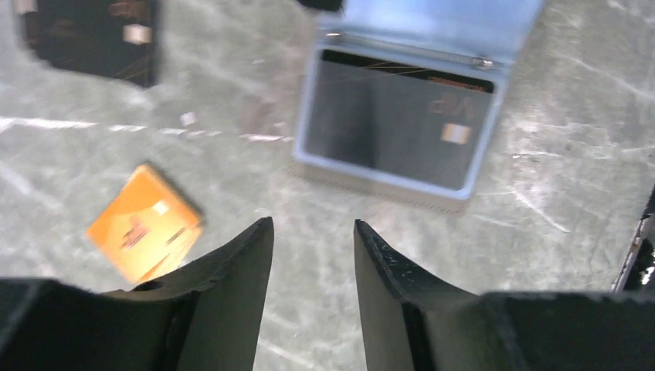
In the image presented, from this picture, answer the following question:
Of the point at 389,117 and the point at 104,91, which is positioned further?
the point at 104,91

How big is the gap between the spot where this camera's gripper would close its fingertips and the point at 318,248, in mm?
74

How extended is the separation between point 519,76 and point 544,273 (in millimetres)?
111

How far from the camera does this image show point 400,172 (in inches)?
6.93

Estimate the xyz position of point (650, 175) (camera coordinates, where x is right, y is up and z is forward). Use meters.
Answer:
(0.157, 0.006, 0.160)

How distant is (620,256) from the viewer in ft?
0.58

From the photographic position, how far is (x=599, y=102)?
15.5 cm

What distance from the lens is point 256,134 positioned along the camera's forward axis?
202 millimetres

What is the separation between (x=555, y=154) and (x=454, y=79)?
0.07m

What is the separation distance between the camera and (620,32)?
144 millimetres

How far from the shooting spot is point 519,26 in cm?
15.1

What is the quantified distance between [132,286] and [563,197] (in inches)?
12.26

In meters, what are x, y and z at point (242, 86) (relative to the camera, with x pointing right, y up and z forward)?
(-0.049, 0.059, 0.194)

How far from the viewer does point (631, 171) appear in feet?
0.53

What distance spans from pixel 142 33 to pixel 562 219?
0.26 meters

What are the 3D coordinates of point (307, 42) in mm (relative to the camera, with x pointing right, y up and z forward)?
(-10, 77, 176)

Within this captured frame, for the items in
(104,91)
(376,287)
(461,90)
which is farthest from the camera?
(104,91)

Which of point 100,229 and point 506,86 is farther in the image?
point 100,229

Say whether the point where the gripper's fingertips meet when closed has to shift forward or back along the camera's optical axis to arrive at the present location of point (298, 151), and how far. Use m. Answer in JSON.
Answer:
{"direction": "forward", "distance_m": 0.047}

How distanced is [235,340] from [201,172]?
0.518 ft

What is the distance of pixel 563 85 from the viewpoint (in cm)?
15.6

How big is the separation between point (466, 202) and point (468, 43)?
0.08m

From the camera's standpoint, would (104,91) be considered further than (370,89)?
Yes

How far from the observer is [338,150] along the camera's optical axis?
7.17 inches

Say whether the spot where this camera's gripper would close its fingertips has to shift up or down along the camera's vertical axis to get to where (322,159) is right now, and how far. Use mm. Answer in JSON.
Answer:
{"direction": "up", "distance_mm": 33}

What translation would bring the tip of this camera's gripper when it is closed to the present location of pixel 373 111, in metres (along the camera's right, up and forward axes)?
(0.030, 0.056, 0.019)

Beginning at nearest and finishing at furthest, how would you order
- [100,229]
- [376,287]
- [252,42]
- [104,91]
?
[376,287]
[252,42]
[104,91]
[100,229]
